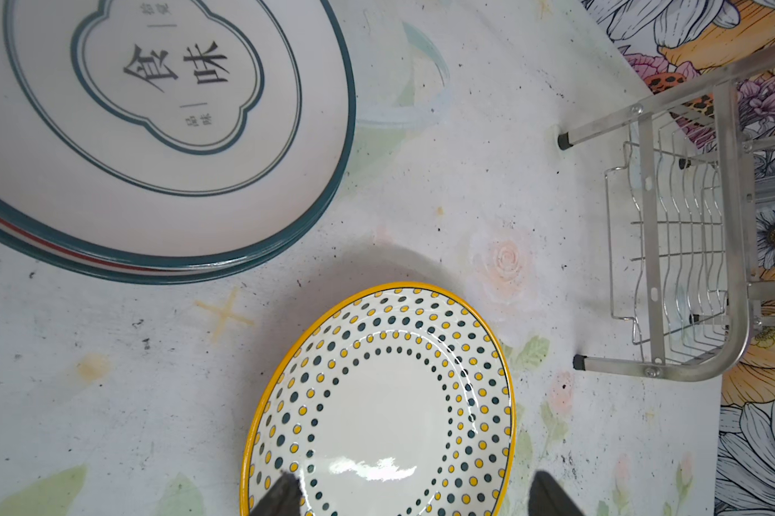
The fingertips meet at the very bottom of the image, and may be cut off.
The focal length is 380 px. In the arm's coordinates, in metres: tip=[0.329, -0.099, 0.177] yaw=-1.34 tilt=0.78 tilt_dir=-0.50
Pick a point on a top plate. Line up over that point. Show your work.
Top plate: at (172, 67)
Going straight down, the gripper lands at: (274, 401)
Offset right in the picture ≈ -0.055 m
Offset up in the picture ≈ 0.155 m
Picture right, in the arm's axes = (cos(yaw), sin(yaw)) = (cos(-1.34), sin(-1.34)) = (0.229, -0.973)
Picture up, in the arm's axes = (-sin(yaw), cos(yaw)) = (0.973, 0.229)
Move = offset right × picture right + offset up × picture up = -0.055 × (0.229, -0.973) + 0.155 × (0.973, 0.229) = (0.138, 0.089) m
New position = tip + move = (0.329, -0.099) + (0.138, 0.089) = (0.467, -0.010) m
Distance to move = √(0.138² + 0.089²) = 0.164 m
Lined up to begin with (within 0.02 m)? 0.164 ≥ 0.02, so no
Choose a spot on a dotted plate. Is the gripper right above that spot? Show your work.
Dotted plate: at (383, 415)
Going straight down, the gripper lands at: (274, 401)
Offset right in the picture ≈ 0.083 m
Offset up in the picture ≈ -0.024 m
Picture right, in the arm's axes = (cos(yaw), sin(yaw)) = (cos(-1.34), sin(-1.34)) = (0.229, -0.973)
Picture up, in the arm's axes = (-sin(yaw), cos(yaw)) = (0.973, 0.229)
Move = offset right × picture right + offset up × picture up = 0.083 × (0.229, -0.973) + (-0.024) × (0.973, 0.229) = (-0.004, -0.086) m
New position = tip + move = (0.329, -0.099) + (-0.004, -0.086) = (0.325, -0.185) m
Distance to move = √((-0.004)² + (-0.086)²) = 0.086 m
Lined up (within 0.02 m)? 0.086 ≥ 0.02, so no
